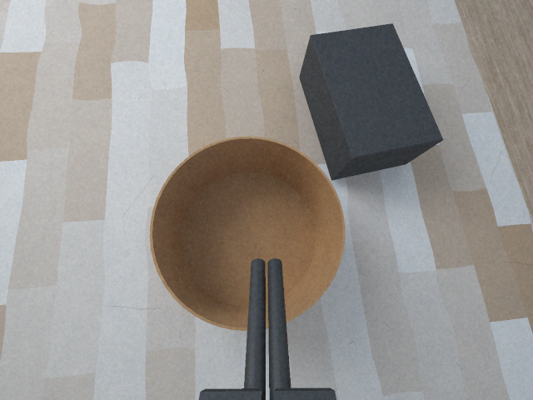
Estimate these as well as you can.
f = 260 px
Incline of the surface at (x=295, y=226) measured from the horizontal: 0 deg
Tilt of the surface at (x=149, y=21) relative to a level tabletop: 0 deg
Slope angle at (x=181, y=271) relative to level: 85 deg
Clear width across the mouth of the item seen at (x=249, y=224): 4.6 in
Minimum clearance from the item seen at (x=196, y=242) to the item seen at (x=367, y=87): 1.2 in
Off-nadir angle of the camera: 15 deg
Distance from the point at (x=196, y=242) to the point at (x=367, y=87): 7.3 in
